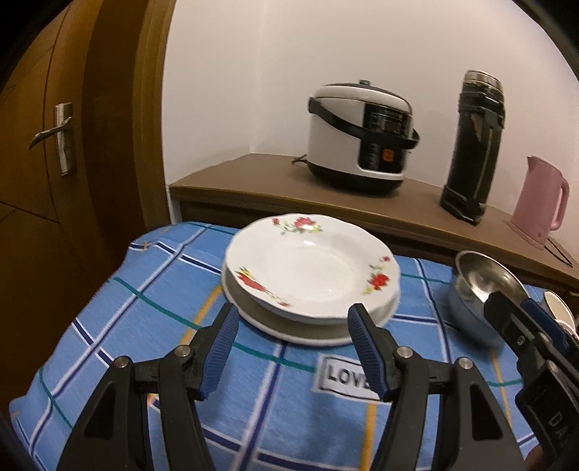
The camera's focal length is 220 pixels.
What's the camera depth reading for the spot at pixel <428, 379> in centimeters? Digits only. 5.6
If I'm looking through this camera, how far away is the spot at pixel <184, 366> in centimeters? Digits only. 6.6
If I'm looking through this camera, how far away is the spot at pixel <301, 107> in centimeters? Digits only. 58.7
